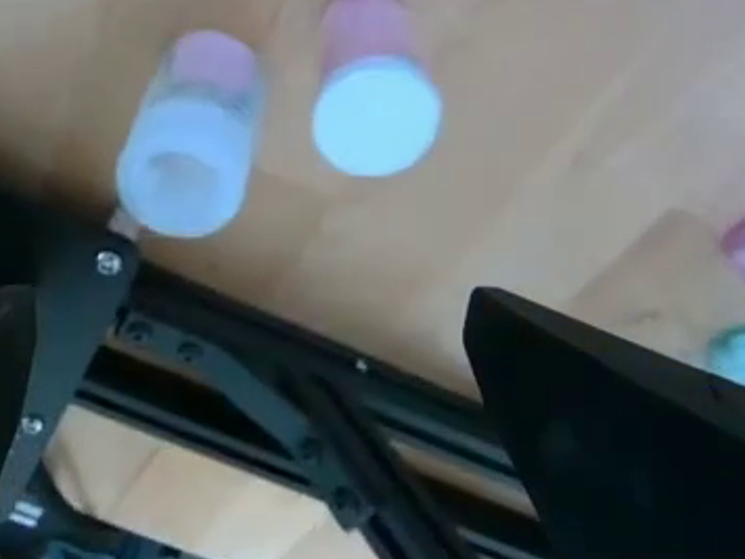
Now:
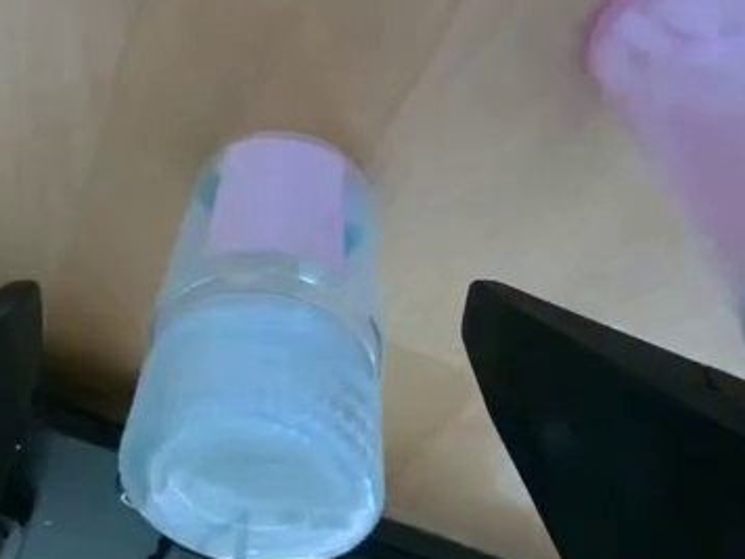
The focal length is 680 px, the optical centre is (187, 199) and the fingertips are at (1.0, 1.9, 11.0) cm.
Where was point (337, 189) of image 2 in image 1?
[237, 61]
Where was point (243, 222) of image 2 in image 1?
[192, 68]
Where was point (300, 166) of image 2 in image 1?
[223, 46]
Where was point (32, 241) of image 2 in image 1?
[48, 101]
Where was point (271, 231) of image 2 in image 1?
[205, 73]
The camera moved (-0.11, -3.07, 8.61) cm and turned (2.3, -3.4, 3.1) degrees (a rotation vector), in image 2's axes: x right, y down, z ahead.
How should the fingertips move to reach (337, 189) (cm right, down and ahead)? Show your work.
Same point in image 1: (237, 61)
Lens distortion: small
Corrected for the turn = (237, 61) rotated by (-2.3, 3.4, -3.1) degrees = (270, 85)
Disparity in y = 85 - 189 = -104 px
Pixels from centre = 85 - 199 = -114 px
Depth = (focal length * move down - pixels from centre * move ahead) / disparity = (680 * (-3.07) - (-114) * 8.61) / (-104) = (-2087.6 - (-981.54)) / (-104) = -1106.06 / (-104) = 10.6 cm
Right of the camera = (x - centre x) * depth / focal length = (337 - 187) * 10.6 / 680 = 2.3 cm
Down from the camera = (y - centre y) * depth / focal length = (189 - 199) * 10.6 / 680 = -0.2 cm
Offset = (right, down, depth) - fingertips = (2.3, -0.2, 10.6) - (1.0, 1.9, 11.0) = (1.3, -2.1, -0.4) cm
Between the fingers? no
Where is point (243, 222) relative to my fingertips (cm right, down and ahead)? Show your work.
Same point in image 1: (192, 68)
Lens distortion: small
Corrected for the turn = (192, 68) rotated by (-2.3, 3.4, -3.1) degrees = (226, 95)
Disparity in y = 95 - 222 = -127 px
Pixels from centre = 95 - 199 = -104 px
Depth = (focal length * move down - pixels from centre * move ahead) / disparity = (680 * (-3.07) - (-104) * 8.61) / (-127) = (-2087.6 - (-895.44)) / (-127) = -1192.16 / (-127) = 9.4 cm
Right of the camera = (x - centre x) * depth / focal length = (243 - 187) * 9.4 / 680 = 0.8 cm
Down from the camera = (y - centre y) * depth / focal length = (222 - 199) * 9.4 / 680 = 0.3 cm
Offset = (right, down, depth) - fingertips = (0.8, 0.3, 9.4) - (1.0, 1.9, 11.0) = (-0.2, -1.6, -1.6) cm
Between the fingers? no
